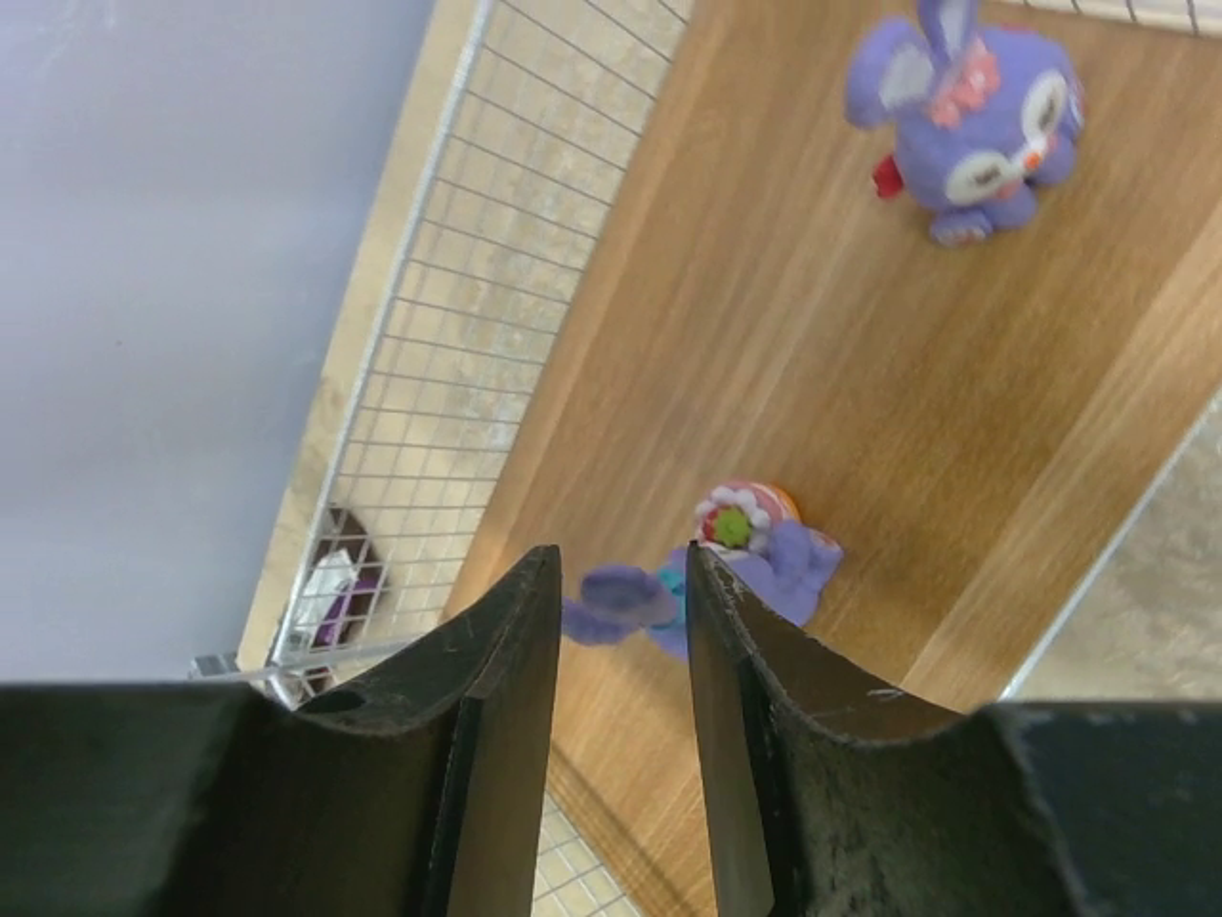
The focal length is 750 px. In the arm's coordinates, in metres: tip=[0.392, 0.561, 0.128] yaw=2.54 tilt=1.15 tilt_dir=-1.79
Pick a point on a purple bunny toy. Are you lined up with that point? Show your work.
Purple bunny toy: at (982, 104)
Where the gripper would land if lowered straight down: (807, 562)
Offset right in the picture ≈ 0.065 m
Offset up in the picture ≈ 0.085 m
Picture right, in the arm's axes = (cos(yaw), sin(yaw)) = (cos(2.54), sin(2.54)) = (-0.824, 0.566)
Picture up, in the arm's axes = (-sin(yaw), cos(yaw)) = (-0.566, -0.824)
Move = offset right × picture right + offset up × picture up = 0.065 × (-0.824, 0.566) + 0.085 × (-0.566, -0.824) = (-0.102, -0.033) m
Target = tip + move = (0.392, 0.561) + (-0.102, -0.033) = (0.290, 0.528) m
Length of the move = √((-0.102)² + (-0.033)²) = 0.107 m
Lined up (within 0.02 m)? 0.107 ≥ 0.02, so no
